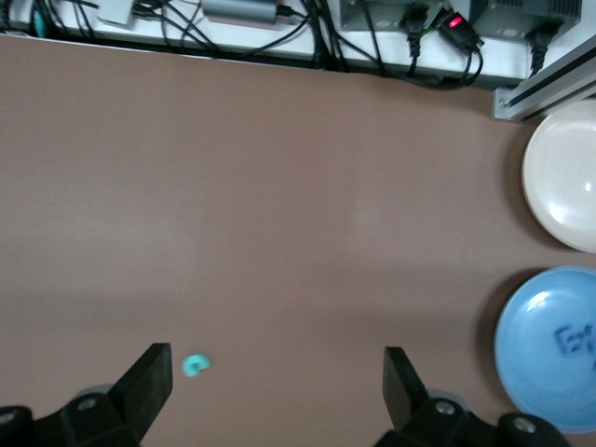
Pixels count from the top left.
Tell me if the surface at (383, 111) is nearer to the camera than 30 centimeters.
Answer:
no
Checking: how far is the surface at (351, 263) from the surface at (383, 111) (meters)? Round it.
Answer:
roughly 0.20 meters
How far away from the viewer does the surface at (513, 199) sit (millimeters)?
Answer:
roughly 465 millimeters
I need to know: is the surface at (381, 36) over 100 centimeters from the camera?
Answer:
no
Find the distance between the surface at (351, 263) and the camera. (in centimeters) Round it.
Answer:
roughly 44 centimeters
